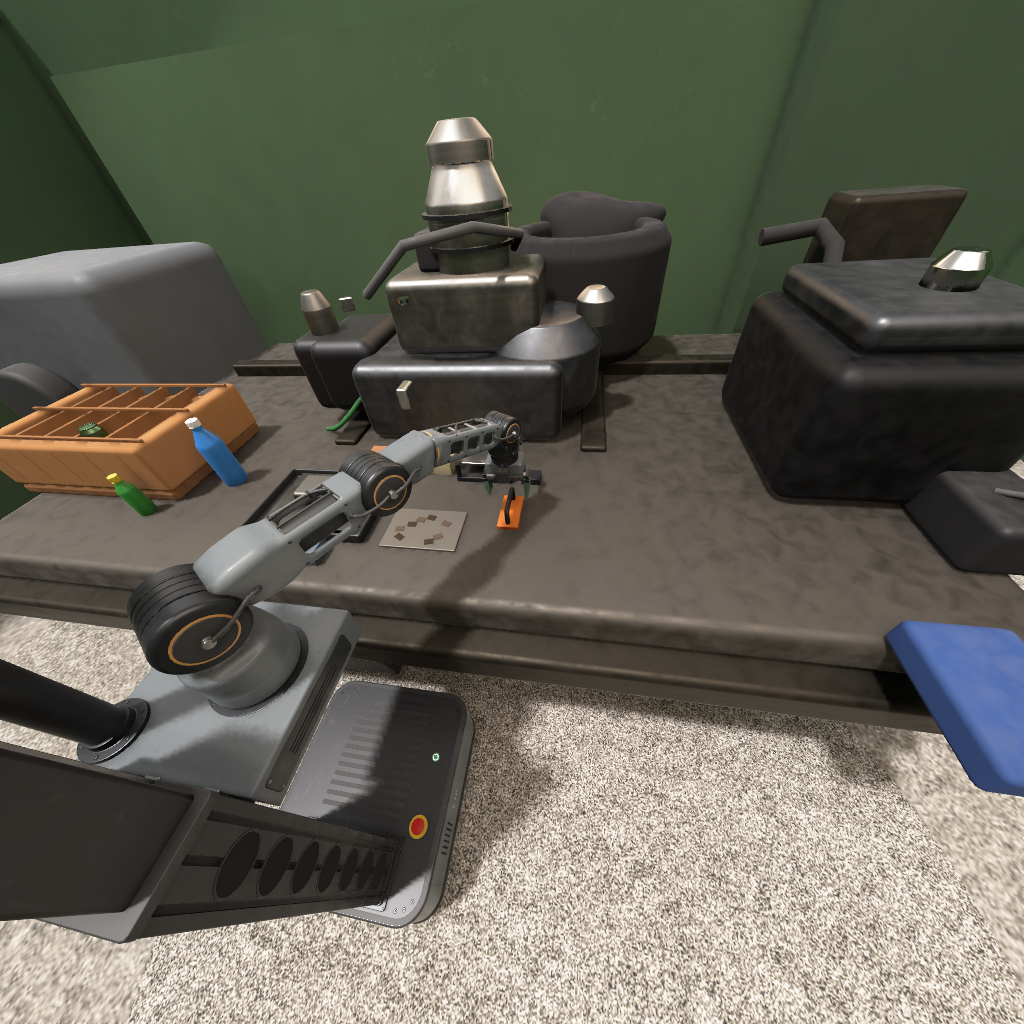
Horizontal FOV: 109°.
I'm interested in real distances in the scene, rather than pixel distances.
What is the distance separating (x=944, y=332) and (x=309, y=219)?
2.737 m

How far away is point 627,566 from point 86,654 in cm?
238.5

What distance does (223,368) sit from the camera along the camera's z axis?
209.0 centimetres

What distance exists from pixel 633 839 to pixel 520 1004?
17.78 inches

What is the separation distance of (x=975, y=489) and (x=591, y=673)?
95.2 centimetres

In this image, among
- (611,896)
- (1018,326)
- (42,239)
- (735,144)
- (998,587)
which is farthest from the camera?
(42,239)

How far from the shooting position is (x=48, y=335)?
168.4 cm

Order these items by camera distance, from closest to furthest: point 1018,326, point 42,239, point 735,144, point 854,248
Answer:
1. point 1018,326
2. point 854,248
3. point 735,144
4. point 42,239

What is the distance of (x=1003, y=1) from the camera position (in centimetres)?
115.3

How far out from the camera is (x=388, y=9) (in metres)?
1.903

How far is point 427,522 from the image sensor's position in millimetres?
1053

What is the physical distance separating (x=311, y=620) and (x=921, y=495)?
56.48 inches

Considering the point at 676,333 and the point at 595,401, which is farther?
the point at 676,333

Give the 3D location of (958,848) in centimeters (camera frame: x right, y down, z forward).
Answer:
(124.7, 94.0, 101.7)

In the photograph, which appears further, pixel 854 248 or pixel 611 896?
pixel 854 248

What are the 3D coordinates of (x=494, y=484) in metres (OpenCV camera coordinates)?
(-0.056, -0.088, 1.164)

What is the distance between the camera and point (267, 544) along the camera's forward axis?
1.673ft

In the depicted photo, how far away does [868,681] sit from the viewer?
789 millimetres

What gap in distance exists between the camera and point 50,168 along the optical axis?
2.370 meters

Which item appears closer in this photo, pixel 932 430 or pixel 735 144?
pixel 932 430

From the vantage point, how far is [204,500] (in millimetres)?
1215

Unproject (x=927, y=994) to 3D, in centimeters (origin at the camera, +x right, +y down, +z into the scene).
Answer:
(97.3, 113.0, 85.3)

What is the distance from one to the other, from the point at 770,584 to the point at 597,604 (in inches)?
15.83
